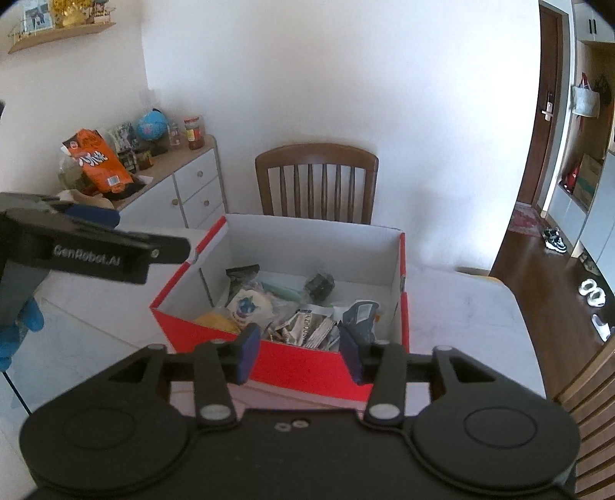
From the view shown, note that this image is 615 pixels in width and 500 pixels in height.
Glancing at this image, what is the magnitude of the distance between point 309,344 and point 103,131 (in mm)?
1175

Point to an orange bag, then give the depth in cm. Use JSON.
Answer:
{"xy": [98, 161], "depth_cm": 61.9}

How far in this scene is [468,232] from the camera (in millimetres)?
1046

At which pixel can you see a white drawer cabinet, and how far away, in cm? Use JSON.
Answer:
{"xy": [192, 188], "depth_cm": 103.8}

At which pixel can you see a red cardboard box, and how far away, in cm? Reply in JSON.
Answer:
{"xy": [307, 246], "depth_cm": 44.0}

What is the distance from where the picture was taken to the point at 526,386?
10.99 inches

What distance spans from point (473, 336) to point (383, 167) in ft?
2.622

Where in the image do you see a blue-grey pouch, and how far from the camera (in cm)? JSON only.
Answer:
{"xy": [359, 311], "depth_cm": 34.4}

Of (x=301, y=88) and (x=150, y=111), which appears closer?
(x=301, y=88)

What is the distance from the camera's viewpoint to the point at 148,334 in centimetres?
38.8

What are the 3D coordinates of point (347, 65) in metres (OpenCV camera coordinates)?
(0.146, -0.671, 0.802)

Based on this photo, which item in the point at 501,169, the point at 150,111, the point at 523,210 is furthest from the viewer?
the point at 523,210

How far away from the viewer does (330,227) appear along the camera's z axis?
41.0 cm

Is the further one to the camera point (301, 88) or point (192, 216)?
point (192, 216)

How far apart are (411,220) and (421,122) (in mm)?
407

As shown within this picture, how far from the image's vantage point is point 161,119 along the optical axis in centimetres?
103.3

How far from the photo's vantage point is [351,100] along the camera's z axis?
2.892 ft

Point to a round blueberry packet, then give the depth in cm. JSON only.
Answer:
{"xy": [246, 304], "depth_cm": 36.2}

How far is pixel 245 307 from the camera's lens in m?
0.359

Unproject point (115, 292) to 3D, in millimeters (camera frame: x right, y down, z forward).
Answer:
(-368, 63, 459)

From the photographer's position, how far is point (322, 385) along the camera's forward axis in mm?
288

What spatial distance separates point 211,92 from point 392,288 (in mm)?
1072

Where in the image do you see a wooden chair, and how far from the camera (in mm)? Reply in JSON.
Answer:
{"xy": [317, 153], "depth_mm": 990}
